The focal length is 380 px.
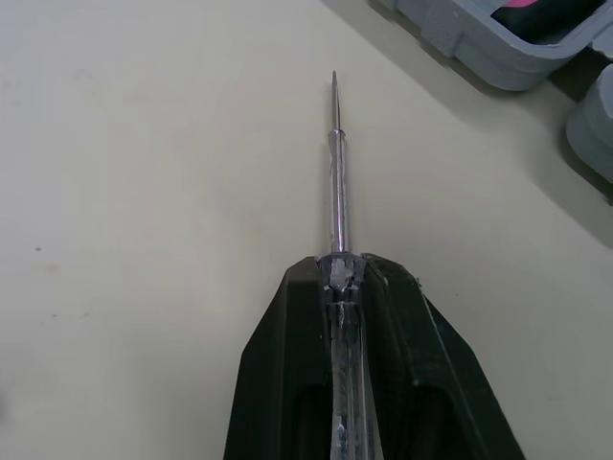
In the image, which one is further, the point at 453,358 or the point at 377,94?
the point at 377,94

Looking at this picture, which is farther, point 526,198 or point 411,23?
point 411,23

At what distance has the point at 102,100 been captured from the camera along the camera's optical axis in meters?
0.12

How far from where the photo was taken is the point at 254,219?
104 millimetres

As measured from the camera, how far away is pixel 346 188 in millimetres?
108

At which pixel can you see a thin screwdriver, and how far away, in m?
[336, 183], 0.107 m

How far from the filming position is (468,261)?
10.2cm

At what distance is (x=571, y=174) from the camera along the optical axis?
11.0 centimetres

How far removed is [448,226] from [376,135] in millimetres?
34

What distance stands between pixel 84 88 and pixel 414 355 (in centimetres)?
12.1

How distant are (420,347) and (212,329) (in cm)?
5.4

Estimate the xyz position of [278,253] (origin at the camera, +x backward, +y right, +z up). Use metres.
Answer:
(-0.102, -0.008, -0.007)

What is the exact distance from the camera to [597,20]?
0.345 ft

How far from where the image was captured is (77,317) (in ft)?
0.31

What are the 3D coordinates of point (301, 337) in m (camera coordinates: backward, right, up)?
(-0.064, -0.001, -0.018)

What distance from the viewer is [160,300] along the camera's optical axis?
0.319 feet
